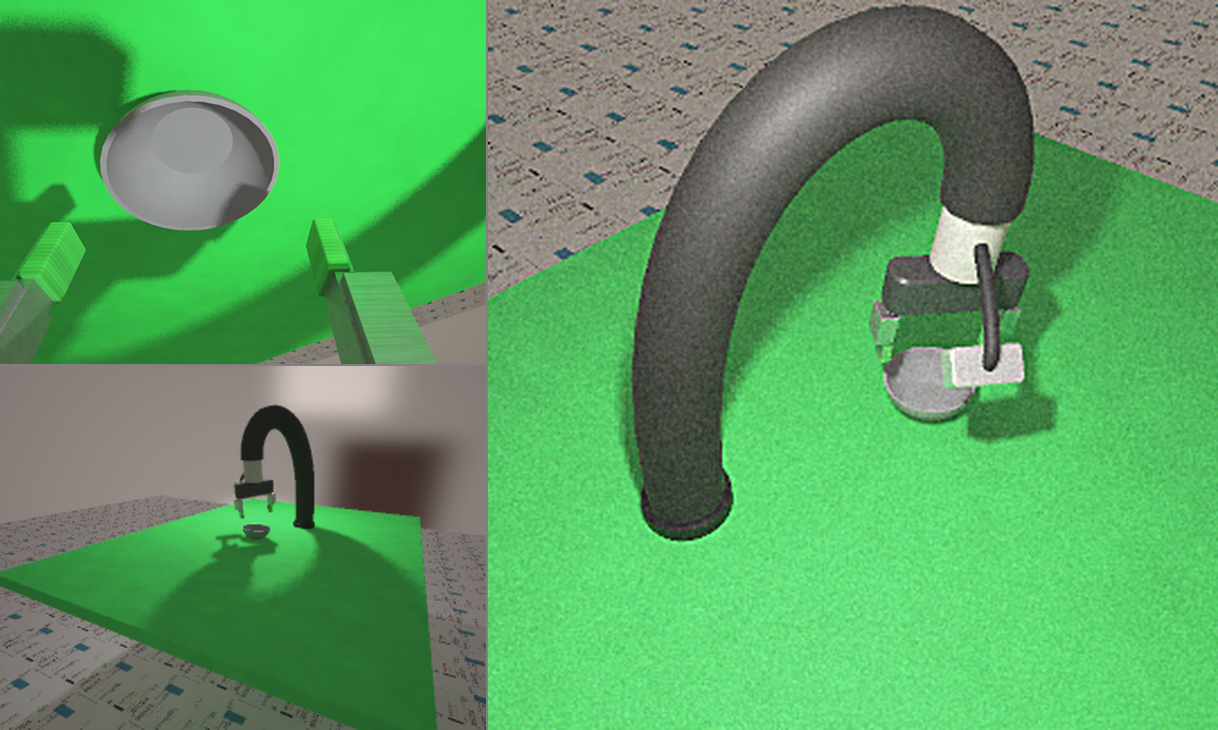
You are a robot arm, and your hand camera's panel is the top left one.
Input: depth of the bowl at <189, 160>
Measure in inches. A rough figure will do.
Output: 8 in
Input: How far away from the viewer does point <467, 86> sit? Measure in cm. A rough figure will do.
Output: 20 cm
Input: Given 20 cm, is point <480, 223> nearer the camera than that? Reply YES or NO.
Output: NO
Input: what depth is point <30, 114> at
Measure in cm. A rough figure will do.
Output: 16 cm
